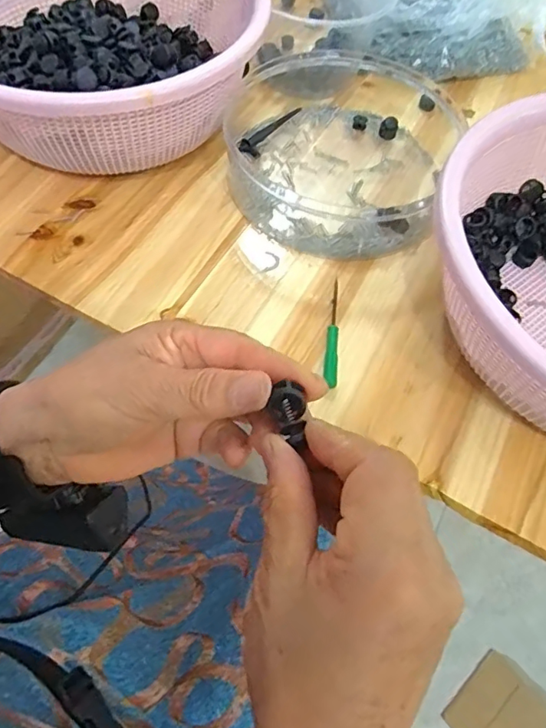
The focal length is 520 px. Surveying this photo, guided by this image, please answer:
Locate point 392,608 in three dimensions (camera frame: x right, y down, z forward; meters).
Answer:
(0.034, 0.071, 0.151)

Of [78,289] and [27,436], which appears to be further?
[78,289]

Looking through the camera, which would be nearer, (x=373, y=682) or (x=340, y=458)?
(x=373, y=682)

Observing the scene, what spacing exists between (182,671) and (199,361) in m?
0.35

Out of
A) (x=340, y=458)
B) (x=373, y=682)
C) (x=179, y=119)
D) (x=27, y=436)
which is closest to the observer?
(x=373, y=682)

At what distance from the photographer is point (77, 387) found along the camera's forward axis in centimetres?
23.4

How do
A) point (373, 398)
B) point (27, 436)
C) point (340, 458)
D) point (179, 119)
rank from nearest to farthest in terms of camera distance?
1. point (340, 458)
2. point (27, 436)
3. point (373, 398)
4. point (179, 119)

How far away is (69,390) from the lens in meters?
0.23

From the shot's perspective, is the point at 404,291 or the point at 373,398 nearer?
the point at 373,398

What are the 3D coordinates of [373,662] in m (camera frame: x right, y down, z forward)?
(0.029, 0.087, 0.153)

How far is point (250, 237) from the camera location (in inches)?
17.06

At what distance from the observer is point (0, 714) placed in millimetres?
301

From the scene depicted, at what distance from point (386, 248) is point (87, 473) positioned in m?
0.28

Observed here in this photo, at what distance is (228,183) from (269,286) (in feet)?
0.37

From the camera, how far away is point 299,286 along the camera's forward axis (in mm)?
409

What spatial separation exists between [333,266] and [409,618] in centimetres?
30.8

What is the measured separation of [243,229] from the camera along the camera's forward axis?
1.436 ft

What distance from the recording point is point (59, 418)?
23.1 cm

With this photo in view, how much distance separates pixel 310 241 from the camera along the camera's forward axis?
1.404ft

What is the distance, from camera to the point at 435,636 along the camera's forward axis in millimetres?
160

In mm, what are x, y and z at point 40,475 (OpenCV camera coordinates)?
(-115, 55, 259)

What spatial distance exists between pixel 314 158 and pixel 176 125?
134 mm

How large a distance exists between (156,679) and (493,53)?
688mm
